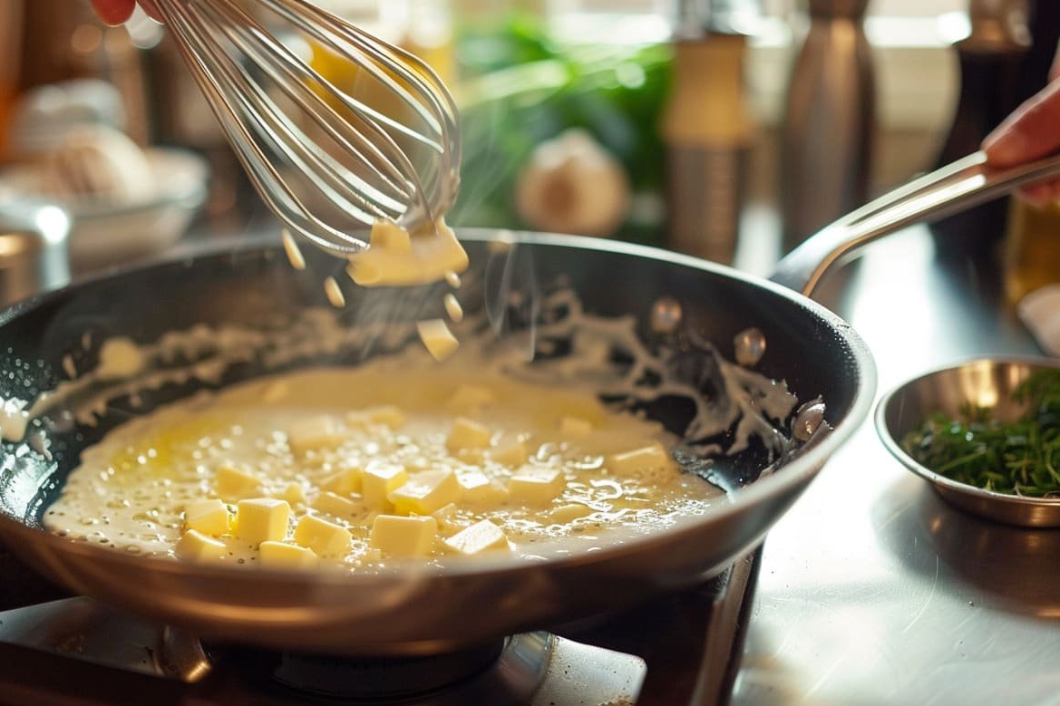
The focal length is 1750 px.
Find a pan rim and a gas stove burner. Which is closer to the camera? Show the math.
Pan rim: pixel (397, 572), depth: about 45.5 cm
Gas stove burner: pixel (365, 671), depth: about 51.6 cm
Compare the depths: 45.5 < 51.6
Closer: pan rim
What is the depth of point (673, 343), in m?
0.66
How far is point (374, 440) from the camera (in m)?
0.67
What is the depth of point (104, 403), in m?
0.68
